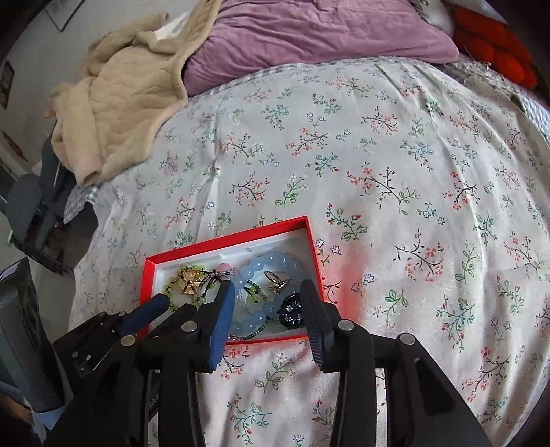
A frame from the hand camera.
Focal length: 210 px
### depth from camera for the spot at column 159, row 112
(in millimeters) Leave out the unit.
458

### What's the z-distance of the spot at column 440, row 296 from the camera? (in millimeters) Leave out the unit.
139

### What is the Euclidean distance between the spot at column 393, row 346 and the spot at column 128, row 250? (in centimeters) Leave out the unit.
39.4

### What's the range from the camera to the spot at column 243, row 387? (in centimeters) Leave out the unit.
16.6

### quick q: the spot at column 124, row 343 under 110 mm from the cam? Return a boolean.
true

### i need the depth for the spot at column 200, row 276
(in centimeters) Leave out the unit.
19.8

